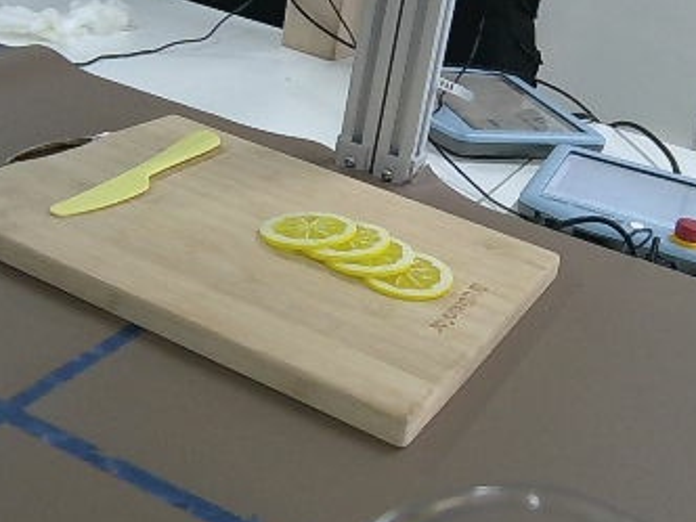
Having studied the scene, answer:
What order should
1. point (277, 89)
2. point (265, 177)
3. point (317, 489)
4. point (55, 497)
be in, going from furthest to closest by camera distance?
point (277, 89) > point (265, 177) > point (317, 489) > point (55, 497)

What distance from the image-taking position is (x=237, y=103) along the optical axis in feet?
3.94

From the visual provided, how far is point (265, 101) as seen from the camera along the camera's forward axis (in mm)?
1226

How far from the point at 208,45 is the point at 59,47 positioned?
0.21 m

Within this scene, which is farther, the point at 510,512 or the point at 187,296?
the point at 187,296

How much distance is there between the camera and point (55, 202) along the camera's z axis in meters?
0.60

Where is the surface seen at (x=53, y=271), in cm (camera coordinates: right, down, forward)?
(-15.9, 0.5, 54.2)

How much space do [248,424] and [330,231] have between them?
0.17 m

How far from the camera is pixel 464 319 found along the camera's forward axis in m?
0.55

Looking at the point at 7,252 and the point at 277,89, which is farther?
the point at 277,89

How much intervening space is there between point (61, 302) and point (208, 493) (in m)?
0.17

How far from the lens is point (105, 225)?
23.06 inches

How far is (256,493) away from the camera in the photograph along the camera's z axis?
0.42 meters

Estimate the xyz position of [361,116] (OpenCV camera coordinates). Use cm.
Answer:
(1.0, -11.1, 73.8)

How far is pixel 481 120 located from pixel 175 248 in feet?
2.27

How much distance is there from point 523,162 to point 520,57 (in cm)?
45.4

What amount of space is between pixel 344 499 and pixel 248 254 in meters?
0.19

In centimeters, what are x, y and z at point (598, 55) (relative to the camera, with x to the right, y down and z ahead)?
(67.2, -55.0, 252.9)

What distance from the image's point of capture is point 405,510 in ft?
1.40

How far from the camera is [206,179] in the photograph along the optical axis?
0.67m

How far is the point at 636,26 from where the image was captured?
2459 millimetres

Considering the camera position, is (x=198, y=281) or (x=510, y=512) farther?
(x=198, y=281)

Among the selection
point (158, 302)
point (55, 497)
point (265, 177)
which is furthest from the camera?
point (265, 177)
